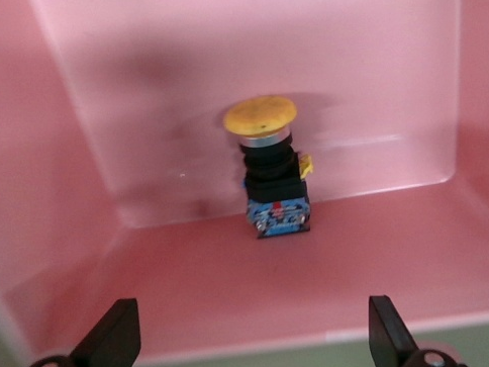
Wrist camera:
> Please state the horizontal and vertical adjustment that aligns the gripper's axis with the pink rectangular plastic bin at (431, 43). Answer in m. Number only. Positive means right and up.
(0.095, 0.118)
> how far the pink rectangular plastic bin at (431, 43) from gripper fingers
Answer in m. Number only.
0.163
